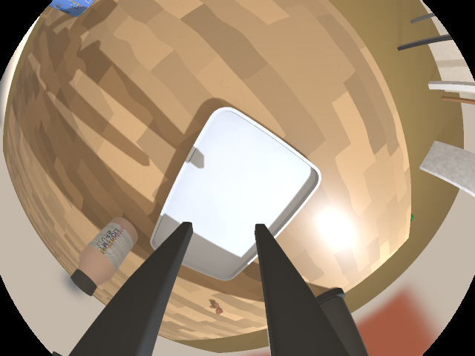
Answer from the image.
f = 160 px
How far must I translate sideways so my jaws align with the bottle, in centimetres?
left 13.1 centimetres
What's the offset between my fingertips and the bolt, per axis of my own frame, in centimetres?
left 2.6 centimetres, down 24.6 centimetres, forward 4.1 centimetres
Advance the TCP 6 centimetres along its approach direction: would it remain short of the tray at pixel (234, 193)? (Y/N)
N
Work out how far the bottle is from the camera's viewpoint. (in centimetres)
roughly 11.5 centimetres
